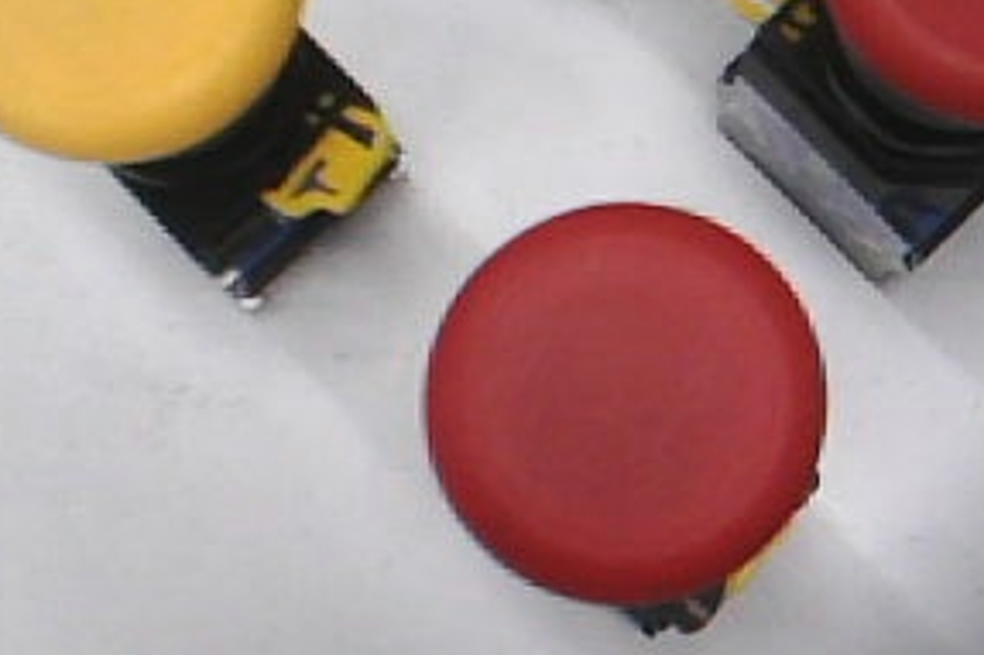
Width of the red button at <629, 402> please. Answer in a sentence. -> I'd put it at 37 mm.
